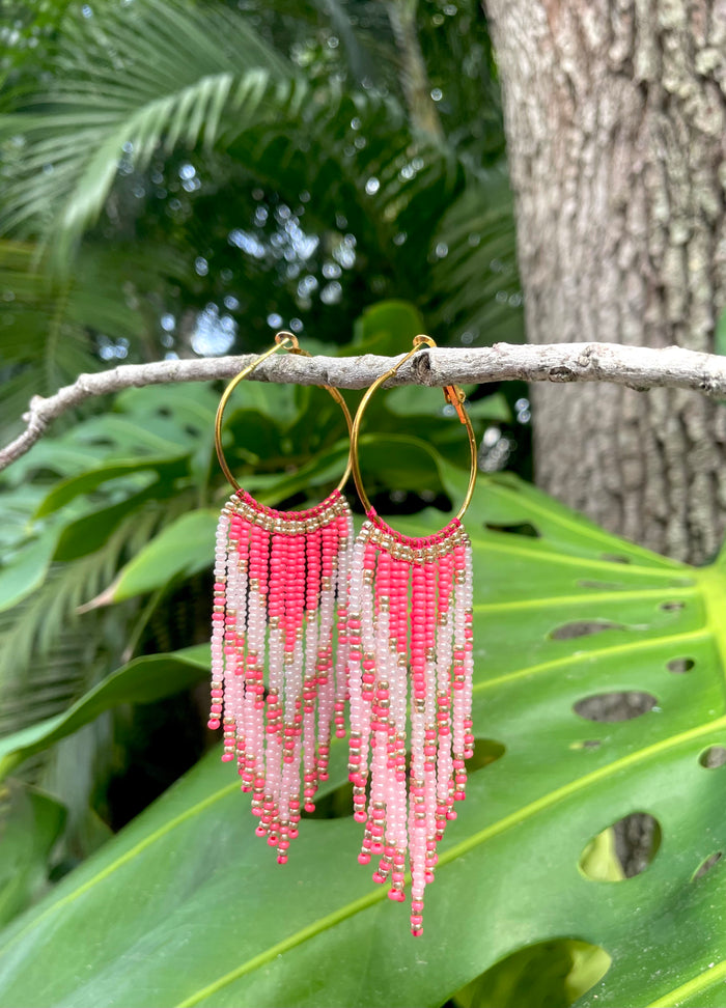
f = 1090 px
> Roughly how long would you say the gold hoop located at (450,398) is?
37 mm
> Roughly how long would you say the beaded earring located at (435,664) is?
115 mm
> Set the gripper width for the beaded earring located at (435,664): how wide is it?
22 mm
